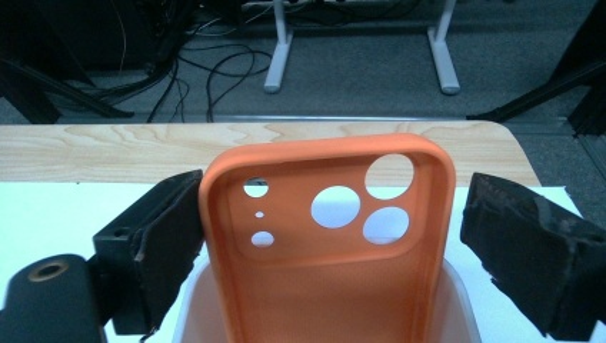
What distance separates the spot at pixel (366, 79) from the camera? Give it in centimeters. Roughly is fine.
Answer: Estimated at 139 centimeters.
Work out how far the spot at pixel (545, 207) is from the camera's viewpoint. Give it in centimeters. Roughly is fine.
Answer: I'd estimate 7 centimeters.
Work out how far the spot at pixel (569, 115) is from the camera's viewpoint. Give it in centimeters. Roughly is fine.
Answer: About 116 centimeters.
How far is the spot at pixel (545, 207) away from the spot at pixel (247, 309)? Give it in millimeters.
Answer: Around 97 millimeters.
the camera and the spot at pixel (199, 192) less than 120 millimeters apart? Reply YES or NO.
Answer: YES
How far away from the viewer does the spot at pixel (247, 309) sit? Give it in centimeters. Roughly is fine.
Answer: It's 11 centimeters away.
